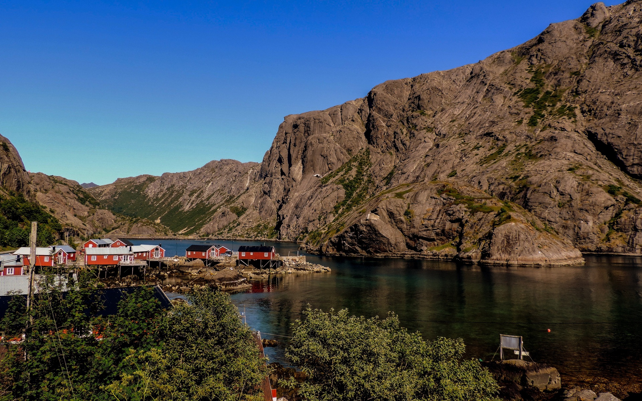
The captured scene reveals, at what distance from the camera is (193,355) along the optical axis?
72.2ft

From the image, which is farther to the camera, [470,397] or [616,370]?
[616,370]

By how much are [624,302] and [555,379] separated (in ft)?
156

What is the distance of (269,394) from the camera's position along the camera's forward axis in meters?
29.1

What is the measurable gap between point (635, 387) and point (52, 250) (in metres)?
98.1

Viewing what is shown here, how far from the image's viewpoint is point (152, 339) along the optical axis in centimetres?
2356

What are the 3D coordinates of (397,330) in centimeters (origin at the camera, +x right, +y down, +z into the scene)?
(622, 1054, 2920)

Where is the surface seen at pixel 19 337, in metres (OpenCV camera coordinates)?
(-19.47, 8.85, 23.16)

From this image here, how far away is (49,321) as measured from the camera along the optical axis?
22.0m

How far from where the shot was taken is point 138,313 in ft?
80.3

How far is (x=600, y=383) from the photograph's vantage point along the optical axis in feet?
112

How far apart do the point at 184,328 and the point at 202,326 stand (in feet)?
3.83

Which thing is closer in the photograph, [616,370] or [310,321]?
[310,321]

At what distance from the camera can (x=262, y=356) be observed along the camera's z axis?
3584cm

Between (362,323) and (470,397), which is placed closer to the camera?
(470,397)

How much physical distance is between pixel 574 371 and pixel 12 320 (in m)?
48.8

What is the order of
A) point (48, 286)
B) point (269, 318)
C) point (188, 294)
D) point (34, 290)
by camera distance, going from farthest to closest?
1. point (269, 318)
2. point (34, 290)
3. point (188, 294)
4. point (48, 286)

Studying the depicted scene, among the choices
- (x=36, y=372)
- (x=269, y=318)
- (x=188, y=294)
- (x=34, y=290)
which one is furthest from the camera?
(x=269, y=318)

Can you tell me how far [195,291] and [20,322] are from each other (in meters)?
10.5

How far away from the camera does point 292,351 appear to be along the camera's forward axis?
26.7 meters

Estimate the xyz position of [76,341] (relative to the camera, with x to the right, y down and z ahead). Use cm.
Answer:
(-1464, 846, 2148)

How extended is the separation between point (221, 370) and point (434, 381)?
13.0 metres

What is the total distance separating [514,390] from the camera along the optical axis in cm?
3309
